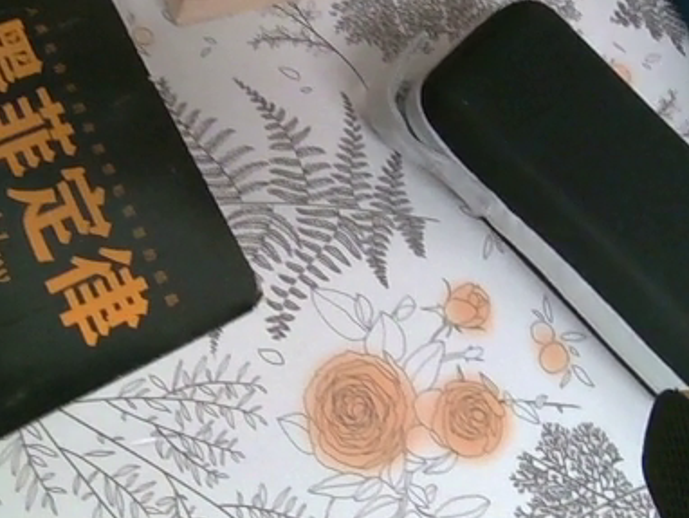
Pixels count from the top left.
<question>Once the photo is flipped top to bottom, which side of the frame holds the black pencil case at (624, 208), left or right?</question>
<answer>right</answer>
<question>Which way should the black pencil case at (624, 208) slide to get closer to the centre of the photo, left or right?</question>
<answer>left</answer>
